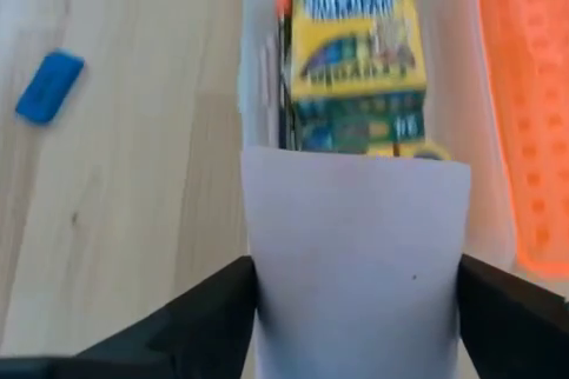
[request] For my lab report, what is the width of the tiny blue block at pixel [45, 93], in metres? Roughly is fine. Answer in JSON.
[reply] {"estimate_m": 0.02}
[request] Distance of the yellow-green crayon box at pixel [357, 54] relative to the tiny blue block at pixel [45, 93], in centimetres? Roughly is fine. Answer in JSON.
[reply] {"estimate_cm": 20}
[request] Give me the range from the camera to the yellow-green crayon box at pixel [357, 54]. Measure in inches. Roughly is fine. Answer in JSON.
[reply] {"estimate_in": 8}
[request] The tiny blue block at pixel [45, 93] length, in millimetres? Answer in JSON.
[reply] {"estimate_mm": 49}
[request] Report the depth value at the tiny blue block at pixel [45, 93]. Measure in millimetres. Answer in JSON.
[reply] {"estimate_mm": 238}
